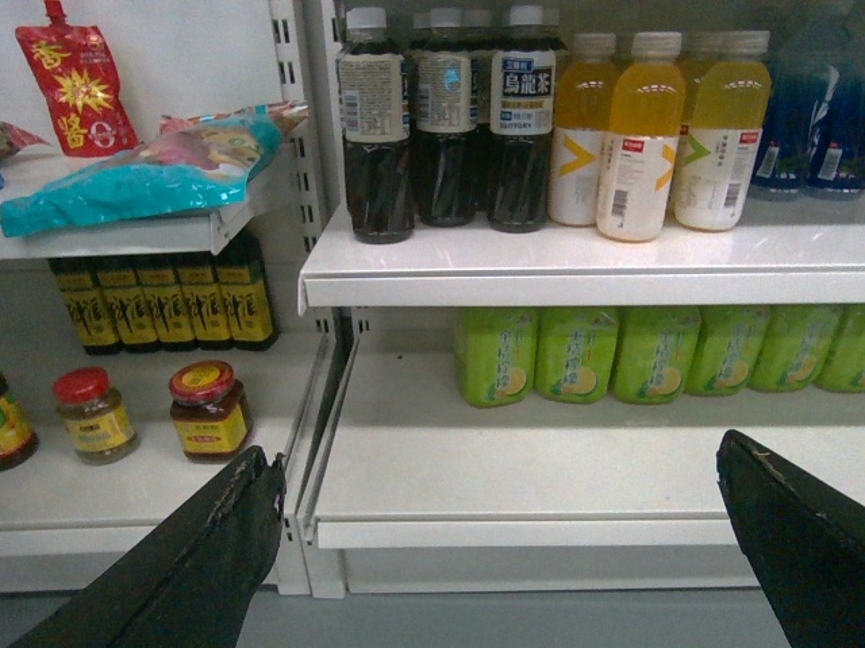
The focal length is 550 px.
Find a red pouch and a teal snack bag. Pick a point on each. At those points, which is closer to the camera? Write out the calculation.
Red pouch: pixel (75, 88), depth ≈ 68.1 cm
Teal snack bag: pixel (137, 177), depth ≈ 44.6 cm
Compare the depths: 44.6 < 68.1
Closer: teal snack bag
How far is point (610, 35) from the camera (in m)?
0.517
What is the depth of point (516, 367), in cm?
71.2
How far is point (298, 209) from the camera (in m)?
0.845
